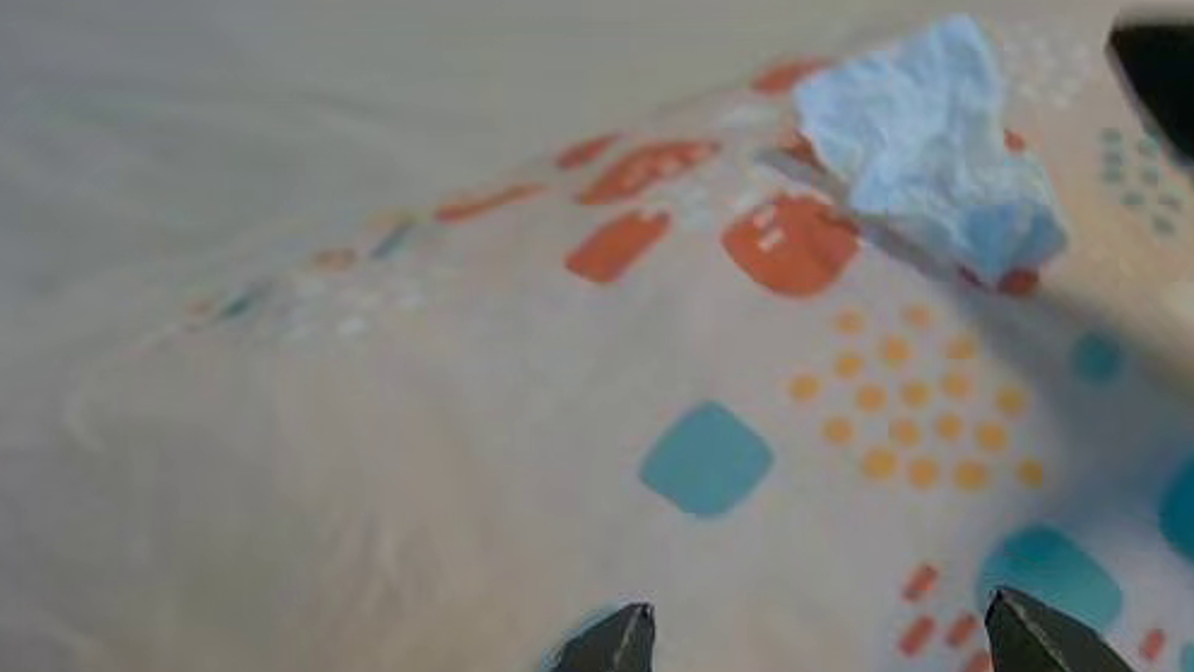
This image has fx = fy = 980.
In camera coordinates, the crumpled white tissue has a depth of 0.242 m.
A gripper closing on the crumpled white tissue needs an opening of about 0.041 m.
